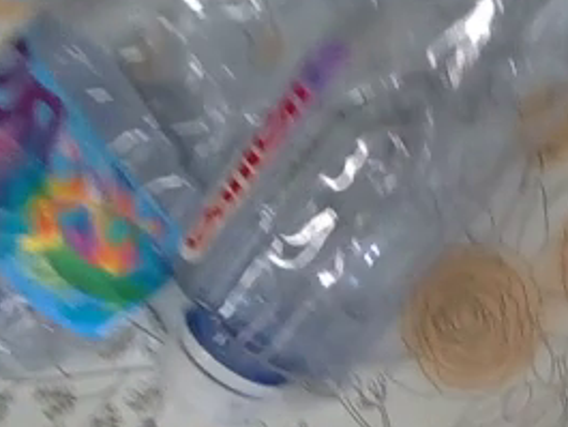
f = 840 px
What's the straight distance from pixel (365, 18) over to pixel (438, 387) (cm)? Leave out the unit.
10.7
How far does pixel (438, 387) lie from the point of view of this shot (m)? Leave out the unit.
0.220
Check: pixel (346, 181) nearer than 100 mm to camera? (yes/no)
no
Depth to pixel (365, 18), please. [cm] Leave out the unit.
24.7
